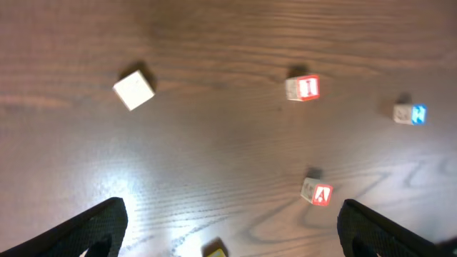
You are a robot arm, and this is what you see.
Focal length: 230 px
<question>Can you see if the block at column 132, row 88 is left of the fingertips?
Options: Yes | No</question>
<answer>Yes</answer>
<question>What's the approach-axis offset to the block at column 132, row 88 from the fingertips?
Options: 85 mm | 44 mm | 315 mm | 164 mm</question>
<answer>164 mm</answer>
